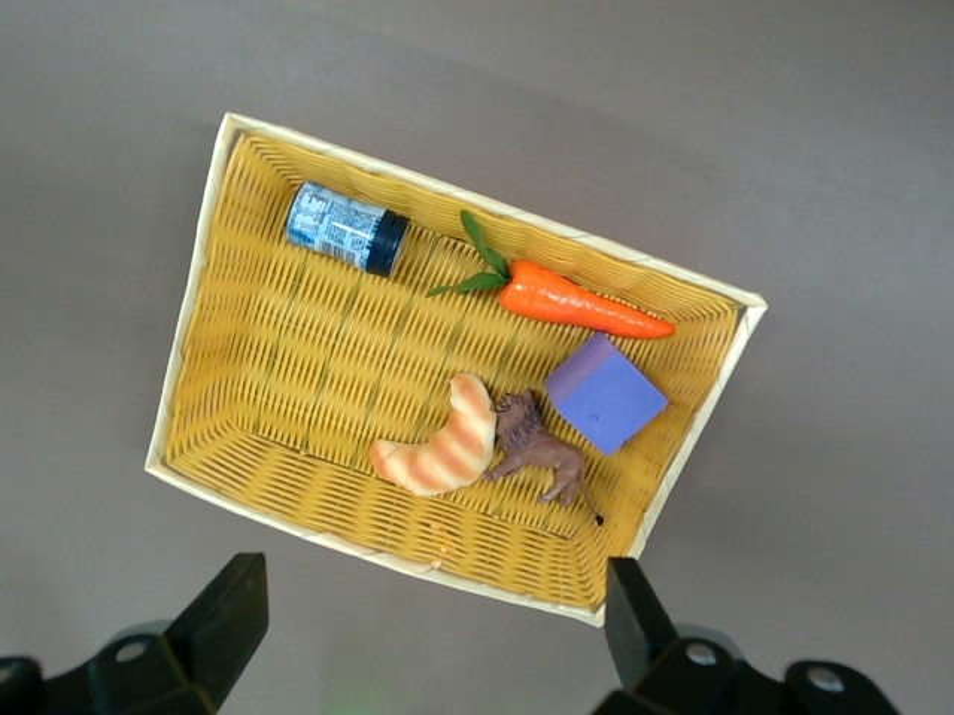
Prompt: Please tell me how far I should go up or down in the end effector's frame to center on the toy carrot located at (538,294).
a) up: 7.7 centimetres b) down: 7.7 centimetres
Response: a

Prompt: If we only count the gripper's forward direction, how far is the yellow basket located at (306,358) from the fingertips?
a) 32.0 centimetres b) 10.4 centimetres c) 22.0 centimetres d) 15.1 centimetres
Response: a

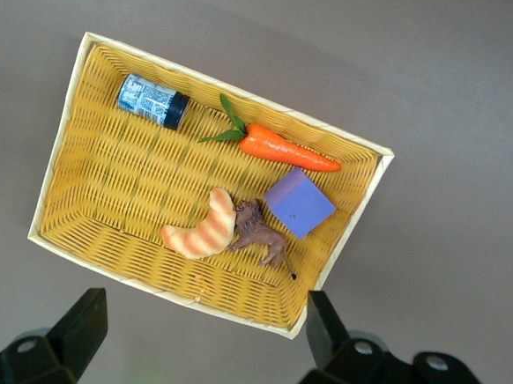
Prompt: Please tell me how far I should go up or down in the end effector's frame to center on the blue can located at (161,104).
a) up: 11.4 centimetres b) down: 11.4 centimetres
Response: a

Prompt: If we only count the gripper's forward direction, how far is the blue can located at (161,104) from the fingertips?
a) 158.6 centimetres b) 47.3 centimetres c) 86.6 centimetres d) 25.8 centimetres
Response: d

